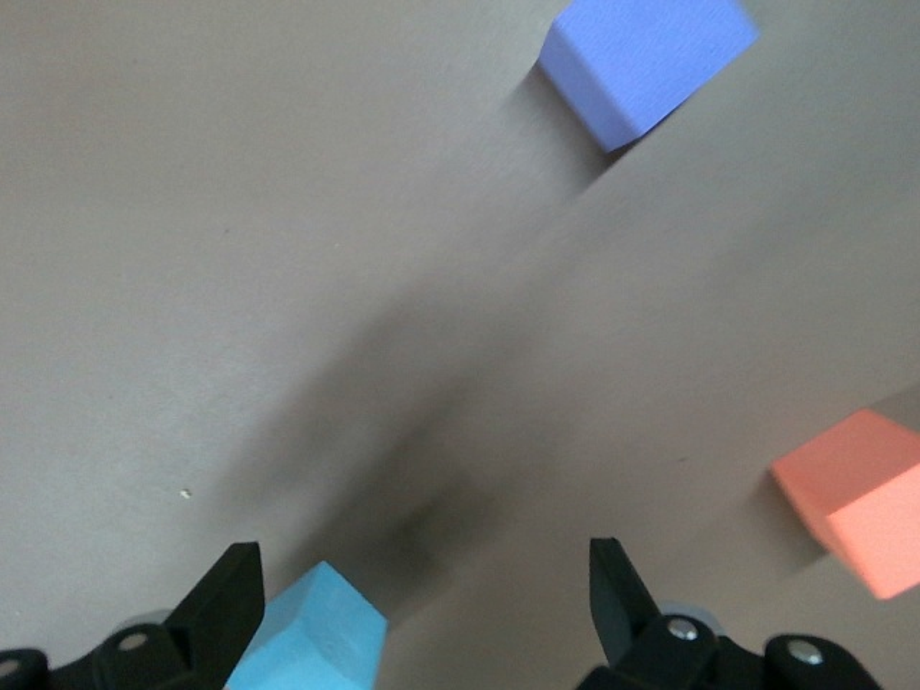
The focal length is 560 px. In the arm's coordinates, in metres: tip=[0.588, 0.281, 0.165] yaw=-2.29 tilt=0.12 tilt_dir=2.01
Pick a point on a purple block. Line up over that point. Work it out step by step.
Purple block: pixel (647, 51)
Spot straight below the gripper: (456, 384)
Gap right in the picture ≈ 0.083 m
Gap up in the picture ≈ 0.160 m
Picture right, in the arm's axes = (cos(yaw), sin(yaw)) = (cos(-2.29), sin(-2.29)) = (-0.659, -0.752)
Picture up, in the arm's axes = (-sin(yaw), cos(yaw)) = (0.752, -0.659)
Move = gap right · picture right + gap up · picture up = 0.083 · (-0.659, -0.752) + 0.160 · (0.752, -0.659) = (0.066, -0.168) m
Target = tip + move = (0.588, 0.281) + (0.066, -0.168) = (0.654, 0.113) m
Distance to move = √(0.066² + (-0.168)²) = 0.180 m
Lined up before the move (within 0.02 m)? 0.180 ≥ 0.02, so no
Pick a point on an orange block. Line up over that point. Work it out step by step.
Orange block: pixel (857, 503)
Spot straight below the gripper: (456, 384)
Gap right in the picture ≈ 0.205 m
Gap up in the picture ≈ -0.048 m
Picture right, in the arm's axes = (cos(yaw), sin(yaw)) = (cos(-2.29), sin(-2.29)) = (-0.659, -0.752)
Picture up, in the arm's axes = (-sin(yaw), cos(yaw)) = (0.752, -0.659)
Move = gap right · picture right + gap up · picture up = 0.205 · (-0.659, -0.752) + (-0.048) · (0.752, -0.659) = (-0.171, -0.123) m
Target = tip + move = (0.588, 0.281) + (-0.171, -0.123) = (0.417, 0.158) m
Distance to move = √((-0.171)² + (-0.123)²) = 0.211 m
Lined up before the move (within 0.02 m)? 0.211 ≥ 0.02, so no
